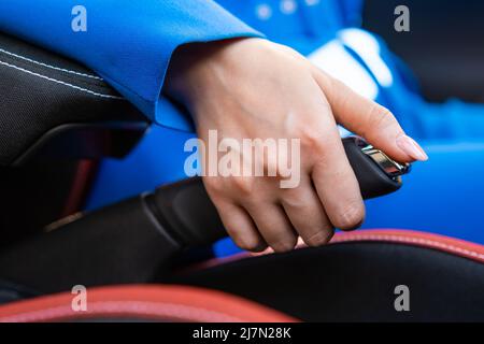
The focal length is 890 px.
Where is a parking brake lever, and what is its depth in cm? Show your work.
Location: (207, 223)
Opposite edges: (157, 218), (409, 165)
Apparent size = √((409 - 157)² + (218 - 165)²) = 258 px
Physical size ≈ 15.5 cm
Distance from the camera = focal length × physical size / apparent size = 890 × 15.5 / 258 = 53.5 cm
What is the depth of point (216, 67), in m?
0.492
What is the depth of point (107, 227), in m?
0.569
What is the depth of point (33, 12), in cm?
49.9
